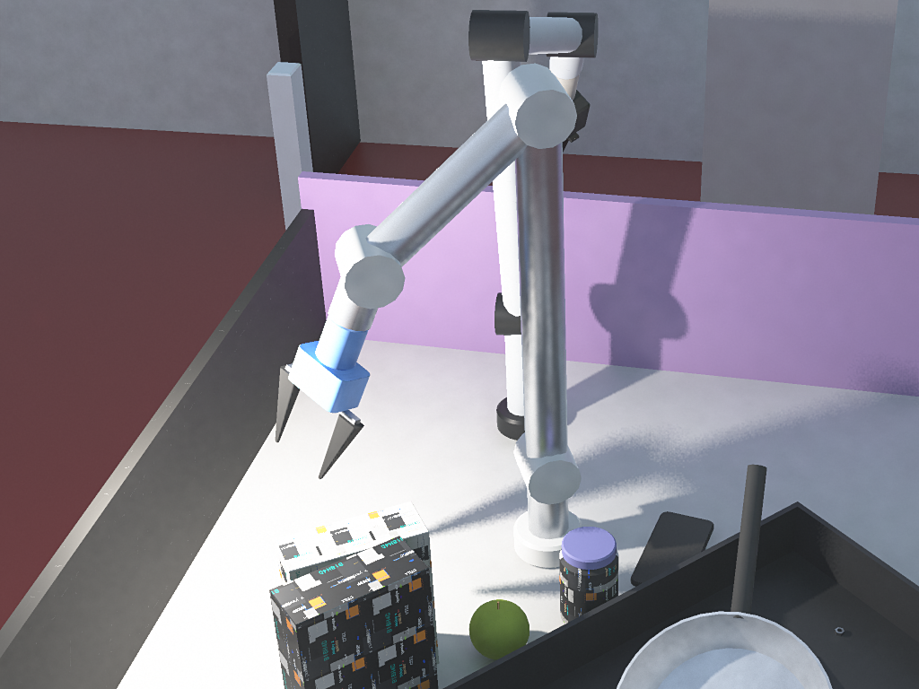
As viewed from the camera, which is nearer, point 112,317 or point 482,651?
point 482,651

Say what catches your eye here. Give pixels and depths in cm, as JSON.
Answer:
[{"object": "jar", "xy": [587, 571], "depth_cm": 179.4}]

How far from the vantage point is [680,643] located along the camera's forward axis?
1688mm

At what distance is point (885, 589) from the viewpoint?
5.993 ft

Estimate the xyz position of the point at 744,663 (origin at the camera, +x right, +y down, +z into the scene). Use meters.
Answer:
(0.311, 0.348, 1.673)

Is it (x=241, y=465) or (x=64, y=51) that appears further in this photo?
(x=64, y=51)

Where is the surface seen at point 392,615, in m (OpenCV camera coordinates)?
(-0.072, 0.292, 1.649)

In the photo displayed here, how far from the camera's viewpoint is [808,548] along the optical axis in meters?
1.93

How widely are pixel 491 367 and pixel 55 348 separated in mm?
1737

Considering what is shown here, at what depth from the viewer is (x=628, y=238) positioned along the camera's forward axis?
2.21 meters

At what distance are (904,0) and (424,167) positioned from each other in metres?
1.40

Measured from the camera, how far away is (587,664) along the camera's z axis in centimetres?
180.4

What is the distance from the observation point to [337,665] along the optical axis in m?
1.64

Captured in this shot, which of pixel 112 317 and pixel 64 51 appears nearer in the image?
pixel 112 317

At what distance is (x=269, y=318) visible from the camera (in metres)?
2.18

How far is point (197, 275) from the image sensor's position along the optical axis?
4.00m

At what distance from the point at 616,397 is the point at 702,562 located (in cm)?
45.4

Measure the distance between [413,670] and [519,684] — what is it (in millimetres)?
128
